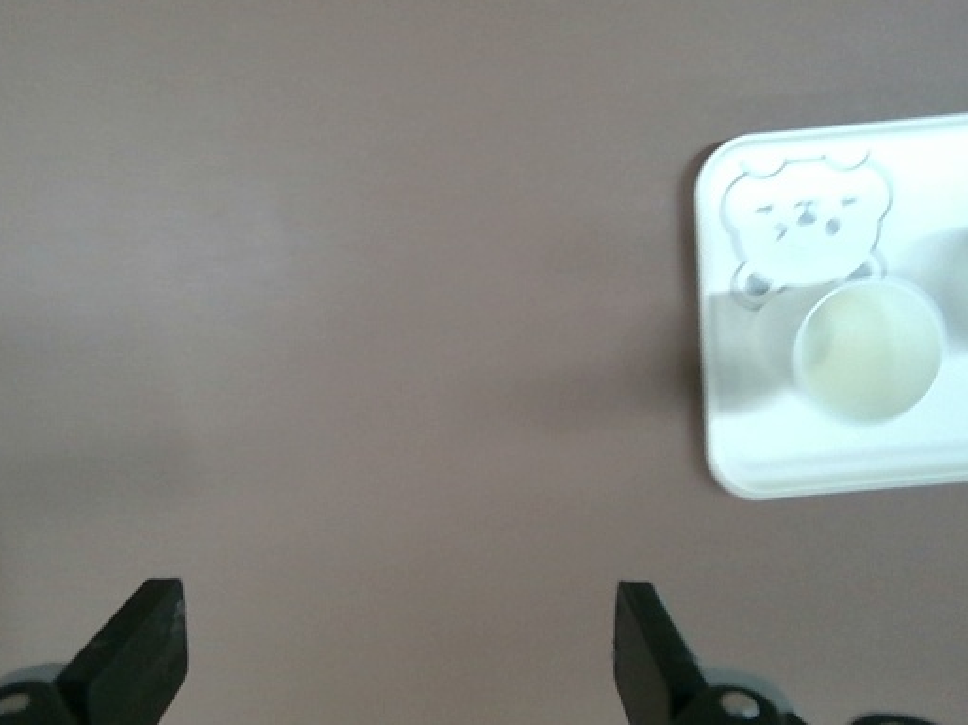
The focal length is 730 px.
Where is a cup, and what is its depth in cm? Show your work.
Location: (857, 344)
Edges: (842, 285), (862, 421)
Span in pixels = sqrt((862 - 842)^2 + (421 - 285)^2) = 137 px
Real span ≈ 8.3 cm
Distance from the camera = focal length * real span / span in pixels = 730 * 8.3 / 137 = 44.2 cm
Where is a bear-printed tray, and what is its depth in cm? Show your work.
Location: (919, 204)
Edges: (866, 126), (884, 486)
Span in pixels = sqrt((884 - 866)^2 + (486 - 126)^2) = 360 px
Real span ≈ 22.3 cm
Distance from the camera = focal length * real span / span in pixels = 730 * 22.3 / 360 = 45.2 cm
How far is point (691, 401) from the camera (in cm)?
46.0
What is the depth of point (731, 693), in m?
0.108
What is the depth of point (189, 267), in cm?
45.6
